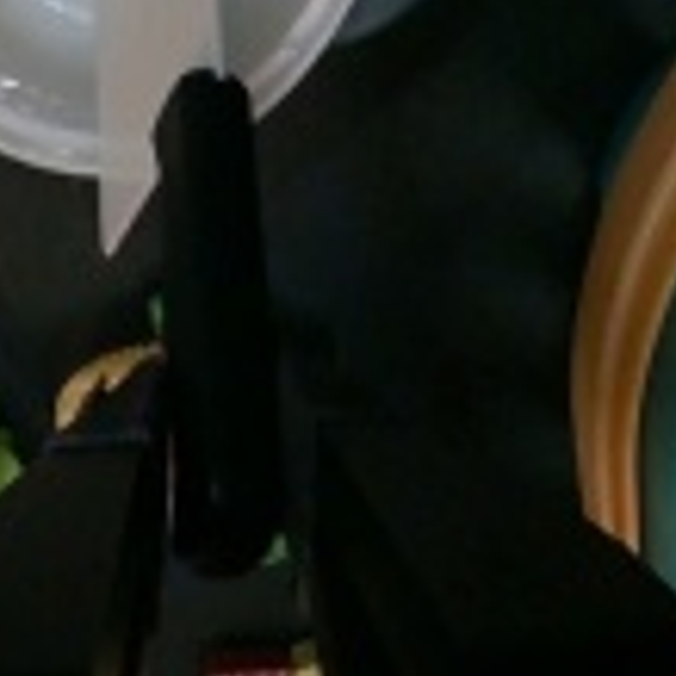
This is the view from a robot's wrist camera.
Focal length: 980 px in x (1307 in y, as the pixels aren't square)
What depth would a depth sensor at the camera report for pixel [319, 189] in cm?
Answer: 26.0 cm, roughly.
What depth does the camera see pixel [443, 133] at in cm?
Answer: The camera is 26.0 cm from pixel [443, 133].
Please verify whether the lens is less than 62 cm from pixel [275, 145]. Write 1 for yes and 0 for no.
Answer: 1
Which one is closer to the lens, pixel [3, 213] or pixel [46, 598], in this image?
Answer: Pixel [46, 598] is closest.
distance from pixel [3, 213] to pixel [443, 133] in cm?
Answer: approx 11.7 cm
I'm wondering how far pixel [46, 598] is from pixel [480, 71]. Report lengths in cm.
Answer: Around 19.8 cm, point to point.
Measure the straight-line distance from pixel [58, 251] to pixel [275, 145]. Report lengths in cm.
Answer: My estimate is 6.2 cm.
